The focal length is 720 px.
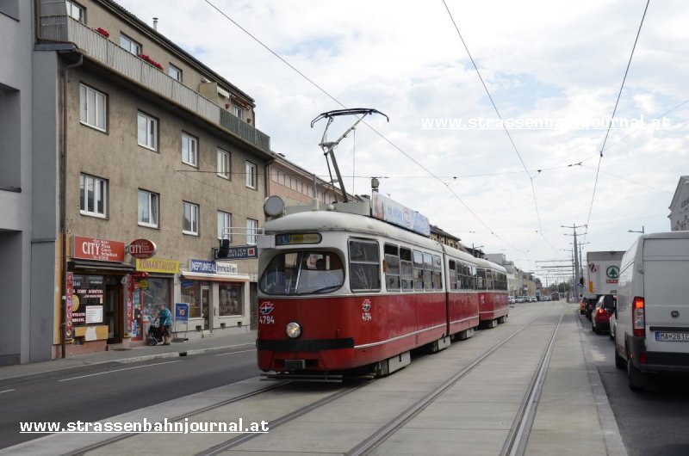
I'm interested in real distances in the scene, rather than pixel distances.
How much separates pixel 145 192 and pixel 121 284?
3758 millimetres

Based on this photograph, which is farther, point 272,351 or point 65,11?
point 65,11

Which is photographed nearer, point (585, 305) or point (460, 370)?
point (460, 370)

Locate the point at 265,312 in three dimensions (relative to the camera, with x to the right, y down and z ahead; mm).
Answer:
(-1282, 1380, 11742)

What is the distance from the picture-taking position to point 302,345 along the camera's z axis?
1144 cm

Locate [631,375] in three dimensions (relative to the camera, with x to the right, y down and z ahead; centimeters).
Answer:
(432, 222, 1085)

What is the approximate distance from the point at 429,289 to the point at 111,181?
39.1 feet

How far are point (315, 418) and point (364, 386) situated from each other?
3.19 m

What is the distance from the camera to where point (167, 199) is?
2703 centimetres

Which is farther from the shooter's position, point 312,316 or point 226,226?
point 226,226

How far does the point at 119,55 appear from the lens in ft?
78.6

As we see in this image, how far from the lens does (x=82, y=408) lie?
10570 millimetres

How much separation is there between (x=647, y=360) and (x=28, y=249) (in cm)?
1685

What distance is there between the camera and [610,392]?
11062 mm

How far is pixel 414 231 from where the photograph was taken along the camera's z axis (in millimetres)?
17234

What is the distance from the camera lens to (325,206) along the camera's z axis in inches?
531

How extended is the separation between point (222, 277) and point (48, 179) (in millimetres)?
11479

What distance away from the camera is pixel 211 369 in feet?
53.8

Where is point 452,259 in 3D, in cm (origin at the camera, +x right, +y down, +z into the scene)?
(318, 92, 2122)

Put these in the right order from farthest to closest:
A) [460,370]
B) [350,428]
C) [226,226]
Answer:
[226,226] > [460,370] > [350,428]

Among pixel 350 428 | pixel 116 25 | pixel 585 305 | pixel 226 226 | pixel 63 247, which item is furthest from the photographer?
pixel 585 305

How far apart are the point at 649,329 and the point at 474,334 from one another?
16823 mm

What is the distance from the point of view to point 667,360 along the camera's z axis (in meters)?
9.75
